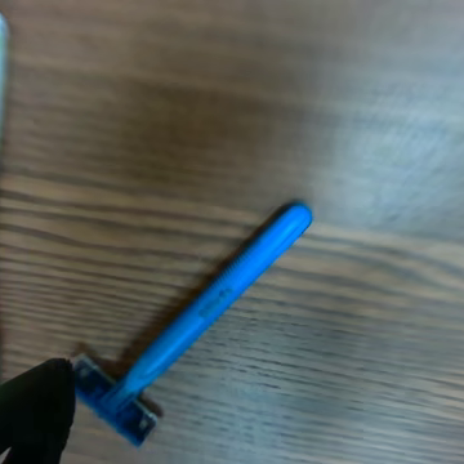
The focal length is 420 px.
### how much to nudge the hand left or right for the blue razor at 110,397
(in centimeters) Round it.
Close to 6 cm to the left.

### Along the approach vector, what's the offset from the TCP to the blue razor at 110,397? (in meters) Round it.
Around 0.04 m to go.

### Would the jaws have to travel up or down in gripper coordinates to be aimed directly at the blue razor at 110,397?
You'd move down.

